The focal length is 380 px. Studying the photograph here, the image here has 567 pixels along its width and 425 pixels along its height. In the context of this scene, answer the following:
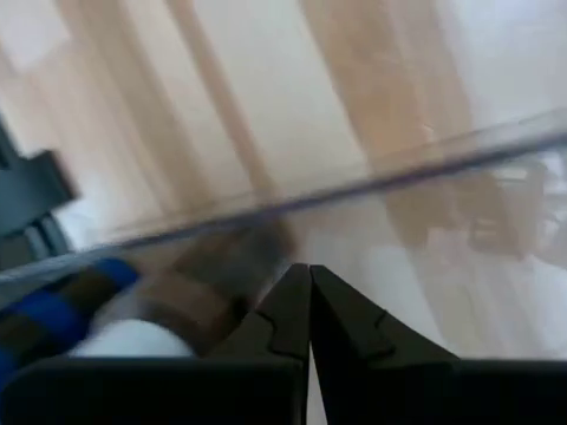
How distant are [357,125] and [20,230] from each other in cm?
16.3

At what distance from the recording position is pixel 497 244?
13.8 cm

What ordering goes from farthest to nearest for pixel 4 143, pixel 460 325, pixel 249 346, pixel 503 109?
pixel 4 143 > pixel 460 325 > pixel 503 109 > pixel 249 346

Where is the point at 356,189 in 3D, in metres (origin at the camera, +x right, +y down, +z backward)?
(0.027, -0.009, -0.144)

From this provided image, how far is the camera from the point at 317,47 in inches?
5.27

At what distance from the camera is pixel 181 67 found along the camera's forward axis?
0.15 m

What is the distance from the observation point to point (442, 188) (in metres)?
0.14

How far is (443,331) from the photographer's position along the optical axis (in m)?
0.15

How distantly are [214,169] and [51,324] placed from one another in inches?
3.11

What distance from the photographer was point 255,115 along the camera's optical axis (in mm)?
145

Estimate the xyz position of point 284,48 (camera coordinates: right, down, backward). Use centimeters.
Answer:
(0.0, -5.8, -13.6)

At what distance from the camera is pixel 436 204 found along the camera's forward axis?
139mm

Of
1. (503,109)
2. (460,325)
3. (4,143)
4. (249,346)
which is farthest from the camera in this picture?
(4,143)

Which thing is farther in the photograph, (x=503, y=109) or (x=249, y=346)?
(x=503, y=109)

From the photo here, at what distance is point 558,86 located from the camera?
0.12 m

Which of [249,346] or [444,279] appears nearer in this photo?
[249,346]

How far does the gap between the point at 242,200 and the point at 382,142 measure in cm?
5.8

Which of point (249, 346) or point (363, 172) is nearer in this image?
point (249, 346)

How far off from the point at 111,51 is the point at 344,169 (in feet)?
0.34

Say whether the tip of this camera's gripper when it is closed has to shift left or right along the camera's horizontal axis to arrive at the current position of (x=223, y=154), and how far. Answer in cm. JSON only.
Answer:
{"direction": "left", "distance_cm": 3.1}

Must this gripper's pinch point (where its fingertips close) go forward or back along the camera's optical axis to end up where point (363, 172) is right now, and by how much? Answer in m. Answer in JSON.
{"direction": "forward", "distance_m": 0.032}

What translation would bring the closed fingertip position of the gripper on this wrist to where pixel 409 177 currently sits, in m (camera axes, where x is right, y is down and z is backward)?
(0.037, -0.031, -0.029)

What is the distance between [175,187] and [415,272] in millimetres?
102

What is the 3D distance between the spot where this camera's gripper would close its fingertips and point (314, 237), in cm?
4.4

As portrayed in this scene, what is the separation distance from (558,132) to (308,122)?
8.1cm

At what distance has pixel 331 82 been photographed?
0.445ft

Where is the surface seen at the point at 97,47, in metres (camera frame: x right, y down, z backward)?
(-0.075, -0.066, -0.152)
